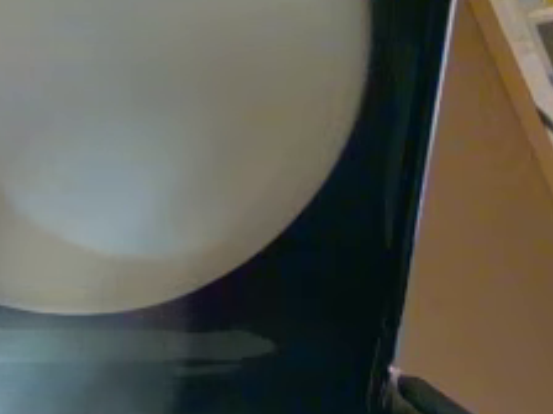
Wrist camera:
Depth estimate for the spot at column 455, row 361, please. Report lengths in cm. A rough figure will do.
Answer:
97 centimeters, roughly.
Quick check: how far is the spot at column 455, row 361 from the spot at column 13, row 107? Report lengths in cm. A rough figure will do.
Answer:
Just about 93 centimeters.
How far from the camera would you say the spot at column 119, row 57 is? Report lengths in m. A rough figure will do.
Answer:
It's 0.08 meters away.
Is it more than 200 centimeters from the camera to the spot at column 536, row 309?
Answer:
no
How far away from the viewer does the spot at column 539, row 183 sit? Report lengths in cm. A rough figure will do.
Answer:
The spot at column 539, row 183 sits about 97 centimeters away.
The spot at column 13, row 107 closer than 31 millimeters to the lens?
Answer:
no
